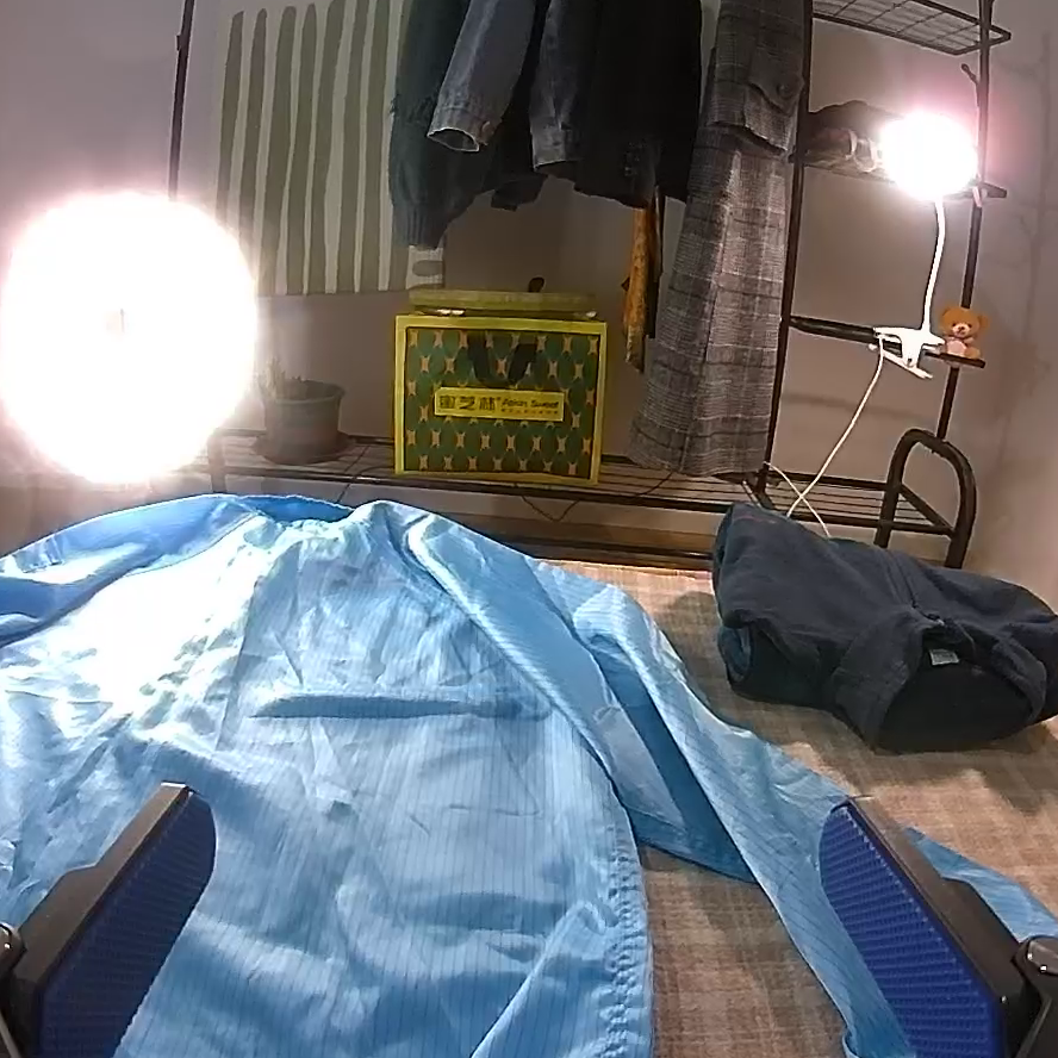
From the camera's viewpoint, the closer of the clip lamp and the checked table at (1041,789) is the checked table.
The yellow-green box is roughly 0.34 m across.
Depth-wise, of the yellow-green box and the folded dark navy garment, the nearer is the folded dark navy garment.
